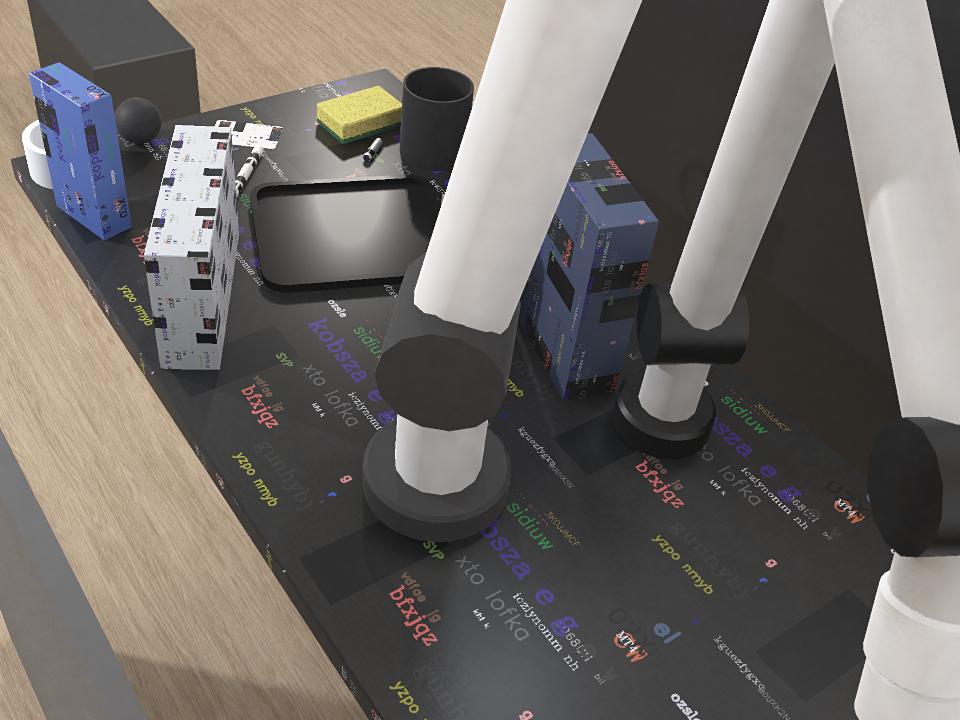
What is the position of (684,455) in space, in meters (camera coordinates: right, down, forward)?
(0.198, 0.093, 1.035)

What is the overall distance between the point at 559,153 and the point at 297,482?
16.94 inches

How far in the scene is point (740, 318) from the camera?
0.95 meters

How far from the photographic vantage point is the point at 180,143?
43.33 inches

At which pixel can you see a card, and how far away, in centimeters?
(252, 134), 138.7 centimeters

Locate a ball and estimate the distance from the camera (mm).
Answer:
(137, 120), 1308 mm

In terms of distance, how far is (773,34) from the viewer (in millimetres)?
736

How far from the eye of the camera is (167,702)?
70.47 inches

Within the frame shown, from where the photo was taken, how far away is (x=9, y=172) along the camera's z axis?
283.2 centimetres

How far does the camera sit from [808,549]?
3.197ft

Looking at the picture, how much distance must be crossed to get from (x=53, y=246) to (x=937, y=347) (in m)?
2.44

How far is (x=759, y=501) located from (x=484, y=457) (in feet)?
0.88

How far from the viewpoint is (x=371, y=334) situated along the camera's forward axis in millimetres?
1130

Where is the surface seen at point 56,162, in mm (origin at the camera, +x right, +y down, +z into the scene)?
(-469, -219, 1182)

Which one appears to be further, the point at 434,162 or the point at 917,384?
the point at 434,162

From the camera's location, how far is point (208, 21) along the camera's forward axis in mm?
3552

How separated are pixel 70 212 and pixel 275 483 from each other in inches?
18.55

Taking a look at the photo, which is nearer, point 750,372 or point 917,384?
point 917,384

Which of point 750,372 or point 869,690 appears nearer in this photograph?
point 869,690
